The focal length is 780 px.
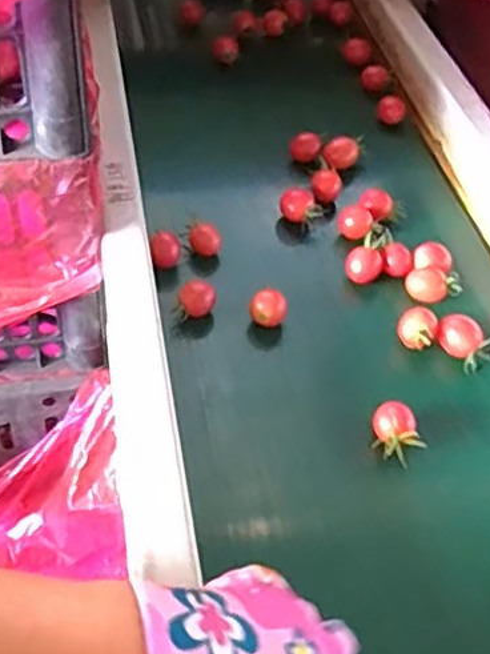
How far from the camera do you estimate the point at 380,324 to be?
631mm

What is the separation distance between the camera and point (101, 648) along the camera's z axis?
28.8 cm

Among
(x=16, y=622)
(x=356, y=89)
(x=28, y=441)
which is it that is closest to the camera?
(x=16, y=622)

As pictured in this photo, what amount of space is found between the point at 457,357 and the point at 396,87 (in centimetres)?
39.6

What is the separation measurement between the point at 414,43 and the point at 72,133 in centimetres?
48.2

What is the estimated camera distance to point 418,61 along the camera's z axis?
848mm

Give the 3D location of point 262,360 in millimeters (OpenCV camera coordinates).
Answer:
(14, 27, 617)

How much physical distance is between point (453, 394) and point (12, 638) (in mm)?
394

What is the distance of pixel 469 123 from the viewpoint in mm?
757

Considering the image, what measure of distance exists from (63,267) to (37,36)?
0.183m

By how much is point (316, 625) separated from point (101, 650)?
10.7 centimetres

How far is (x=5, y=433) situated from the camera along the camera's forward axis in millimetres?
704

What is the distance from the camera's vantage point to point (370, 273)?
652 millimetres

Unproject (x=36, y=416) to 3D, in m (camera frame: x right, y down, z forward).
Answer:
(-0.186, 0.080, 0.683)

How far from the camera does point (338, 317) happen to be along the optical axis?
2.093 feet

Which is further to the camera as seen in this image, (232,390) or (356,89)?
(356,89)

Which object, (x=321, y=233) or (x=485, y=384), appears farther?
(x=321, y=233)

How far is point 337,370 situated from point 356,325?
1.83 inches

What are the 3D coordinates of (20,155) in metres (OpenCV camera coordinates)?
(-0.155, -0.118, 0.533)

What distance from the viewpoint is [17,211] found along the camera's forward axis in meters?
0.548

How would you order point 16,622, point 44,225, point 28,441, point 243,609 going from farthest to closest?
point 28,441
point 44,225
point 243,609
point 16,622

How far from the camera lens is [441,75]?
0.816 m

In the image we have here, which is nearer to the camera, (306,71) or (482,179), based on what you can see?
(482,179)
